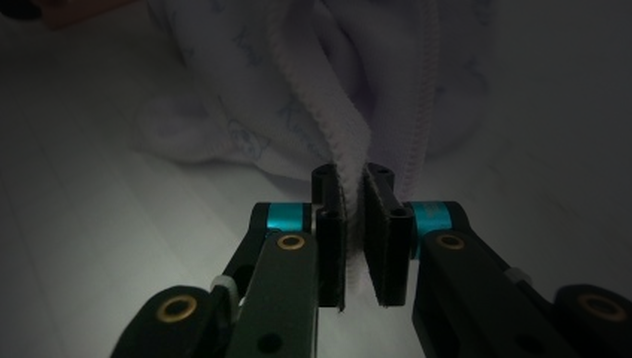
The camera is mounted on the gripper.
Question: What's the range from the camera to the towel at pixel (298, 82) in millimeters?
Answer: 96

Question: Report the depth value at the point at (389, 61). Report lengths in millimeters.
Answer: 118

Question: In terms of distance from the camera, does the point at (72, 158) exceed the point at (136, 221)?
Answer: Yes

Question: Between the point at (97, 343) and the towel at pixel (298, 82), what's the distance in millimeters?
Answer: 124

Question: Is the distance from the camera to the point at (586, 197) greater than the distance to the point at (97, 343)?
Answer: Yes

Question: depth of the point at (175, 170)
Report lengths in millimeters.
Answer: 177

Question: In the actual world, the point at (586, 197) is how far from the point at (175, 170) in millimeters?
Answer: 205

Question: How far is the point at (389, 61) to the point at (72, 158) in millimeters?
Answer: 186

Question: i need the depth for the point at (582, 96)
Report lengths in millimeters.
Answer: 194

